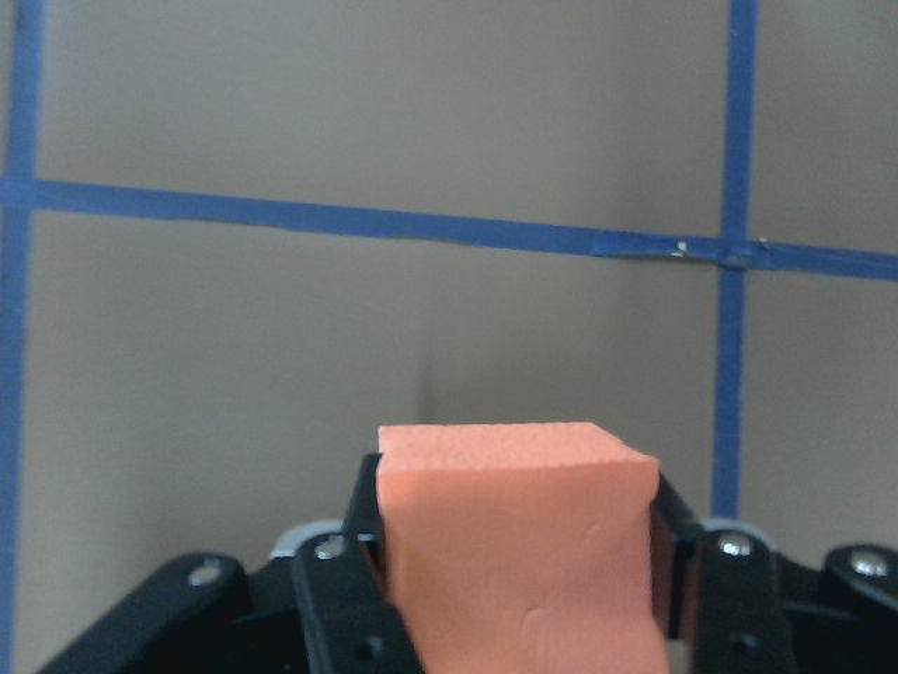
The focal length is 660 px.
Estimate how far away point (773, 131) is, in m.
0.235
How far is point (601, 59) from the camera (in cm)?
23.1
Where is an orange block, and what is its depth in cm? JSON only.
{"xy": [515, 523], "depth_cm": 12.1}
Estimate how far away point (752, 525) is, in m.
0.229
